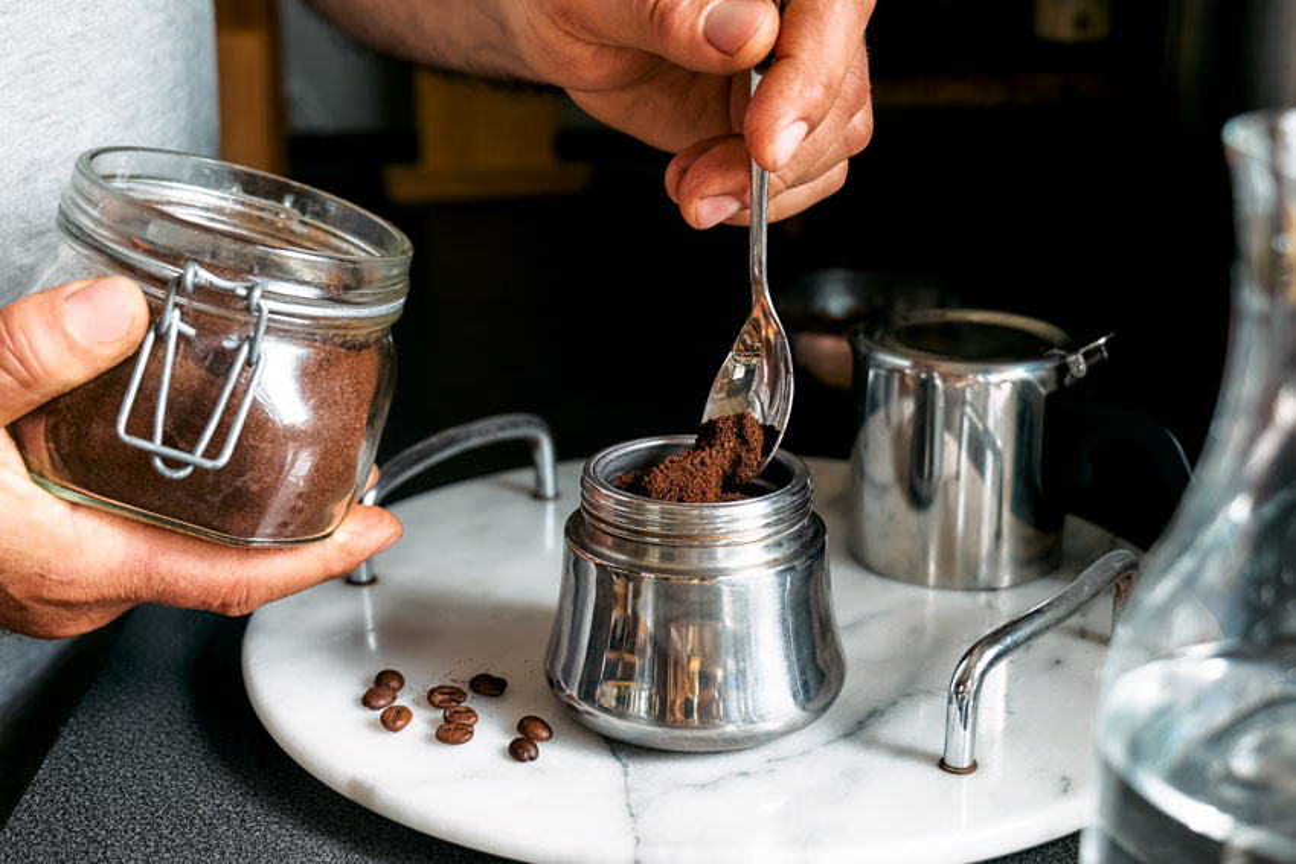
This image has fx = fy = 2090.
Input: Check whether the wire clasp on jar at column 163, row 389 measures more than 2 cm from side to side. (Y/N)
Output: Y
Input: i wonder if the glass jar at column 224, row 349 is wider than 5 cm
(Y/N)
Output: Y
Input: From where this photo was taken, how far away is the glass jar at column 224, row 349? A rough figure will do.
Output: 53 cm
